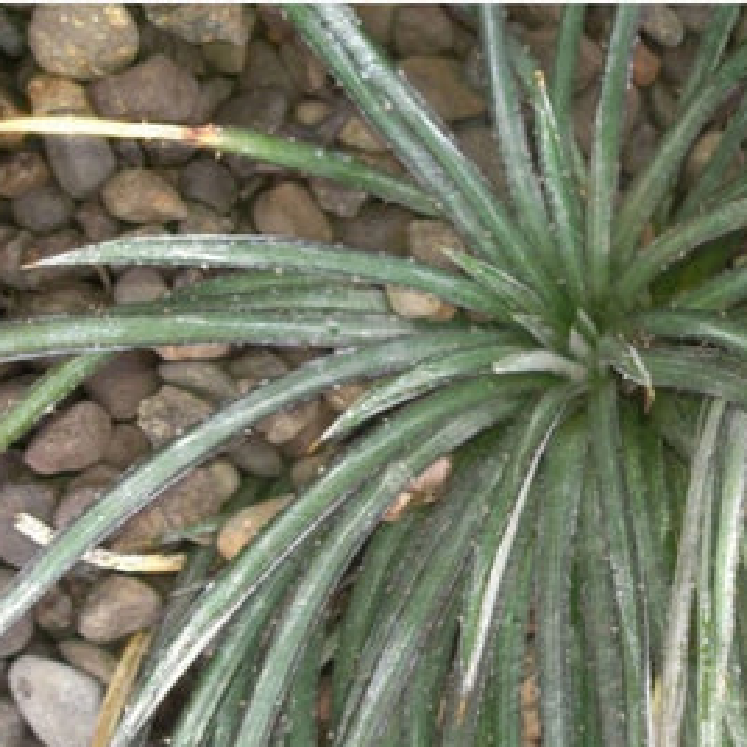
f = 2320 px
**Question:** What is the distance between the camera and the gravel at 57,703 in m?
**Answer:** 0.571 m.

**Question:** From this vantage point, how far off is the gray stone at 182,505 in m?
**Answer:** 0.580 m.

**Question:** what is distance of the surface at 589,260 to the camera
[m]
**Answer:** 0.580 m.

**Question:** So is the surface at 411,441 further from the camera than 0.2 m, would you say? Return a boolean.
**Answer:** True

**Question:** please estimate depth for the surface at 65,720
[m]
**Answer:** 0.572 m.

**Question:** distance between the surface at 411,441 and the gray stone at 182,505 in m?
**Answer:** 0.069 m.

**Question:** For this image, determine the depth of the surface at 659,550. [m]
**Answer:** 0.545 m.

**Question:** Please estimate how far the surface at 589,260 lies from the gravel at 57,703. [m]
**Answer:** 0.171 m.

